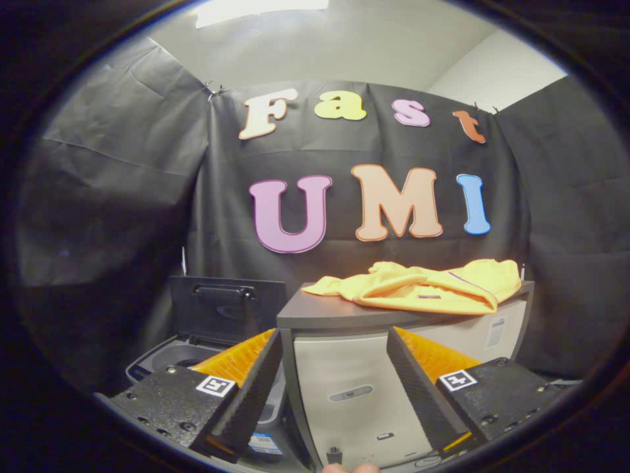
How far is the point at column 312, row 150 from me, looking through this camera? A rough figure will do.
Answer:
Depth: 77 cm.
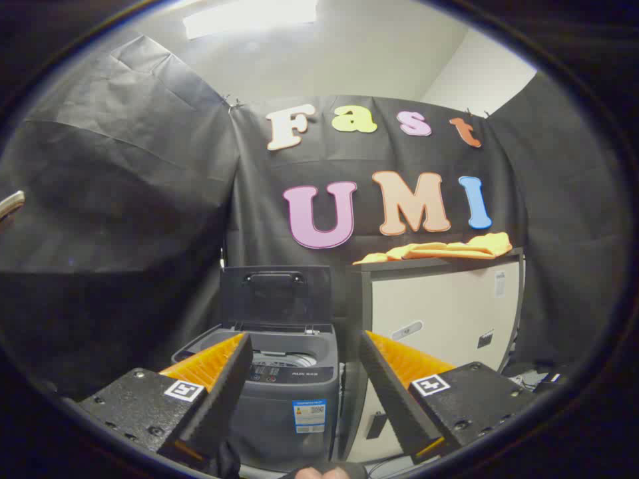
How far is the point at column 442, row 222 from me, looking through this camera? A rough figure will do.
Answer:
Depth: 83 cm.
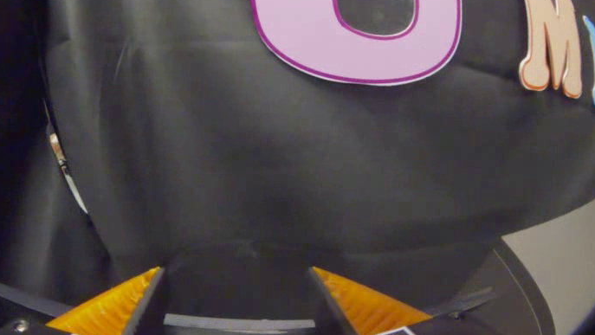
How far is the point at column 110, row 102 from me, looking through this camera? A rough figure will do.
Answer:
Depth: 28 cm.
